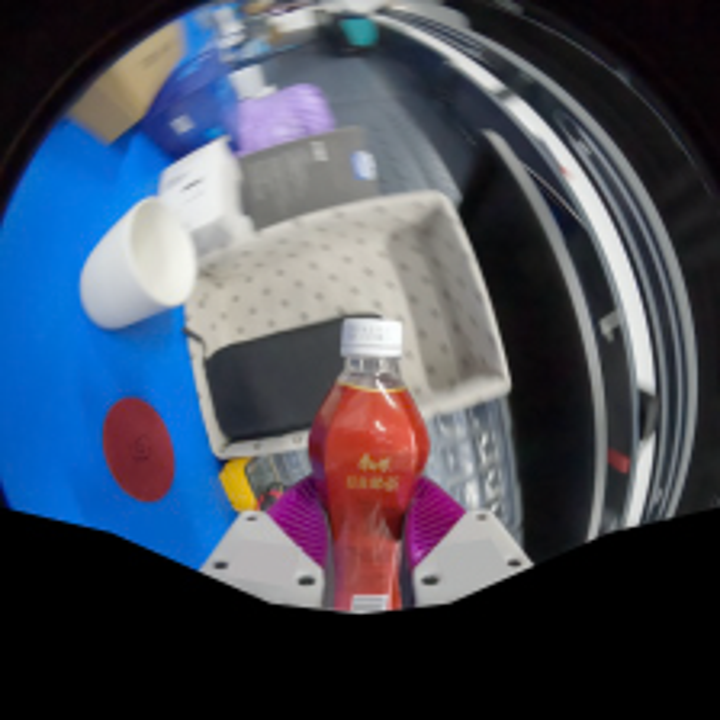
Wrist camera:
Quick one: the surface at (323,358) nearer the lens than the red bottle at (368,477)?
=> no
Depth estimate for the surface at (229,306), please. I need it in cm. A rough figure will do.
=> 37 centimetres
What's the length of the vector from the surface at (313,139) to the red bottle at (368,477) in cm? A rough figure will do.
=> 43 centimetres
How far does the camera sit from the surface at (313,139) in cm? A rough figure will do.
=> 31 centimetres
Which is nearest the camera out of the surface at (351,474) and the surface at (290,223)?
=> the surface at (351,474)
